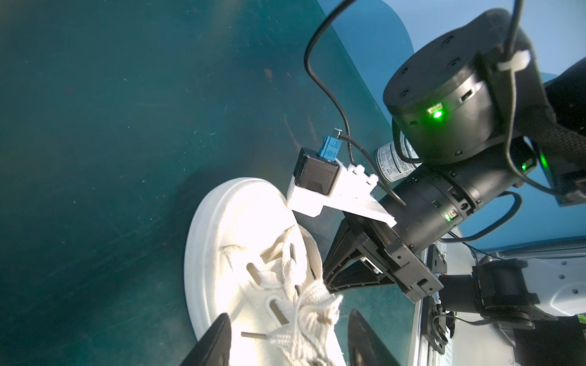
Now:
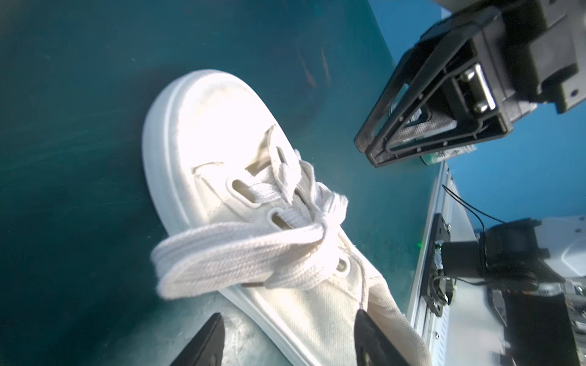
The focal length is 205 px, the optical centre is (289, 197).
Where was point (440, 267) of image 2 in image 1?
[439, 302]
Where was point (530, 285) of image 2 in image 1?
[525, 325]
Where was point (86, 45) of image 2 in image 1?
[106, 180]
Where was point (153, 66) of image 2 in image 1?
[161, 181]
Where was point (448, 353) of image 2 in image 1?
out of view
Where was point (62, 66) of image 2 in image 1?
[87, 205]
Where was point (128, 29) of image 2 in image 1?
[140, 154]
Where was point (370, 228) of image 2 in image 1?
hidden
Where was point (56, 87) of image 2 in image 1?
[82, 225]
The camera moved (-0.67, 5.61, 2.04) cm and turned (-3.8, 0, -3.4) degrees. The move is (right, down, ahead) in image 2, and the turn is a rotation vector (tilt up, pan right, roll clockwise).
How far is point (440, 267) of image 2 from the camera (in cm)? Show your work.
In image 1: (439, 302)
Lens distortion: small, but non-square pixels can throw off triangulation
Estimated depth: about 38.1 cm
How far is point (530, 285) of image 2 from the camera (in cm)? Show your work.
In image 1: (525, 325)
Lens distortion: small, but non-square pixels can throw off triangulation
Estimated depth: about 28.7 cm
